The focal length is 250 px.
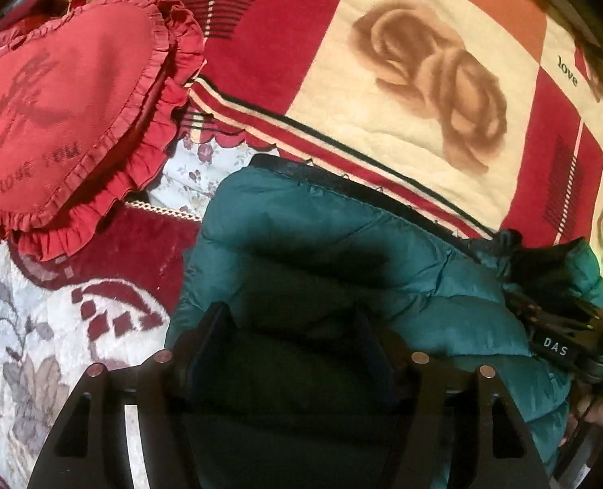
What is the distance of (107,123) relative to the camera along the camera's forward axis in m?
0.17

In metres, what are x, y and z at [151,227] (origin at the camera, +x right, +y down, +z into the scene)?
(-0.160, -0.019, 0.233)

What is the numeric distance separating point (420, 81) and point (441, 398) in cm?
26.4

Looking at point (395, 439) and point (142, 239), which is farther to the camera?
point (142, 239)

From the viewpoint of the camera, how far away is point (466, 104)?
192mm

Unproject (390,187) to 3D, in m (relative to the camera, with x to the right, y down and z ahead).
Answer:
(0.087, -0.056, 0.227)

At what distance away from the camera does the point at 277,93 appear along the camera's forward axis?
200 millimetres

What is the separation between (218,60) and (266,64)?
2.03 inches

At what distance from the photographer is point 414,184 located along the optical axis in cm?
22.3

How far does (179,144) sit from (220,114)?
5.8 cm

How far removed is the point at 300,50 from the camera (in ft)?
0.61

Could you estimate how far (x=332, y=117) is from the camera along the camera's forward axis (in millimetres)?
208

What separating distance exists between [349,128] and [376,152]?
33 mm

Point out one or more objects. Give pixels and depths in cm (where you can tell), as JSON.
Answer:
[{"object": "red heart-shaped ruffled cushion", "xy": [63, 107]}, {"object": "dark green quilted puffer jacket", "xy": [334, 243], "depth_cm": 13.3}, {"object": "floral bedspread", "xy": [31, 329]}]

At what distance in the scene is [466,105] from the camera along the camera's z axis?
0.19 metres

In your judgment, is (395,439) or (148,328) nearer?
(395,439)

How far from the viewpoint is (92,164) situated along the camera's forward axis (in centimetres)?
17.5

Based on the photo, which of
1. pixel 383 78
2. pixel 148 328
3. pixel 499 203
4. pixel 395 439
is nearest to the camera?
pixel 395 439
